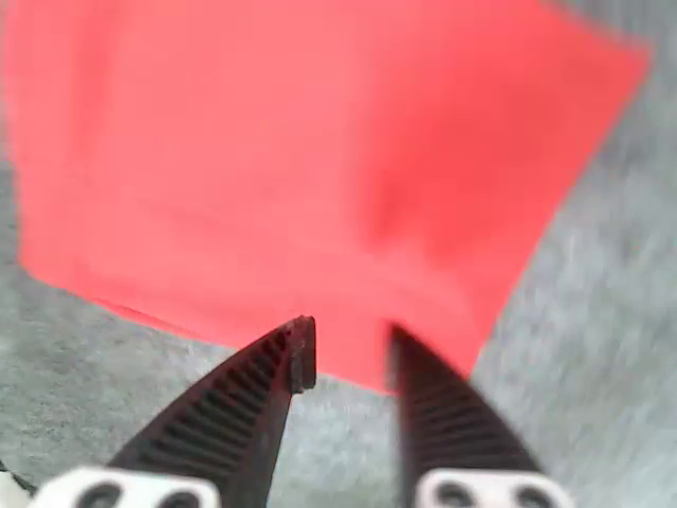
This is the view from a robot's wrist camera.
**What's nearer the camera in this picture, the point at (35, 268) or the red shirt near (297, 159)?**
the red shirt near (297, 159)

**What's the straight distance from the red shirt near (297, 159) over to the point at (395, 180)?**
about 34 mm

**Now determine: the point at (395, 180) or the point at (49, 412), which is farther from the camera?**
the point at (49, 412)

